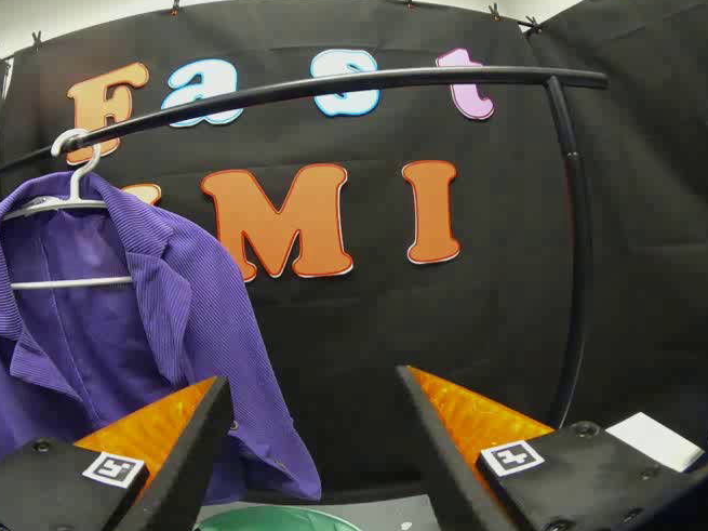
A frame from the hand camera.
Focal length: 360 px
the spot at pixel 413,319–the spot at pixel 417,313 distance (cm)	2.4
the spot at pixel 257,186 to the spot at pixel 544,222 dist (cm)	88.6
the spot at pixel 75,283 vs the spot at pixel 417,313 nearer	spot at pixel 75,283
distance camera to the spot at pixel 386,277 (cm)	93.1
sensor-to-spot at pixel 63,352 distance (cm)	30.7
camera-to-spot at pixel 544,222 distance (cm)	99.0
